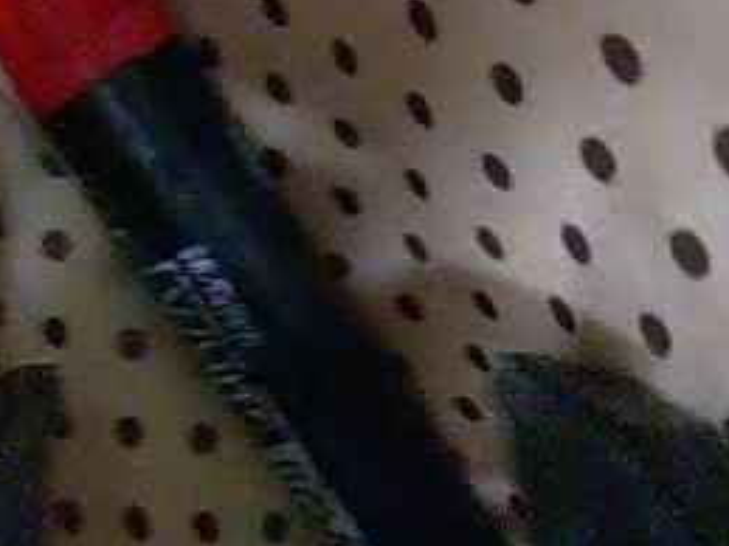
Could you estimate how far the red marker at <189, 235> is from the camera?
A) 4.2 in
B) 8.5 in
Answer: A
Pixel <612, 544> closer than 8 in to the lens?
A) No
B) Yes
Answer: B
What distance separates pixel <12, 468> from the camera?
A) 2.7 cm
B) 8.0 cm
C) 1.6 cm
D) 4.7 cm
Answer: B
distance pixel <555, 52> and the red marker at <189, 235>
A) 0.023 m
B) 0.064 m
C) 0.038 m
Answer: C
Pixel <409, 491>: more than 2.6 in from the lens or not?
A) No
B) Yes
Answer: B
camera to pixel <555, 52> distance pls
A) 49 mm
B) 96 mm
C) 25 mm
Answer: B
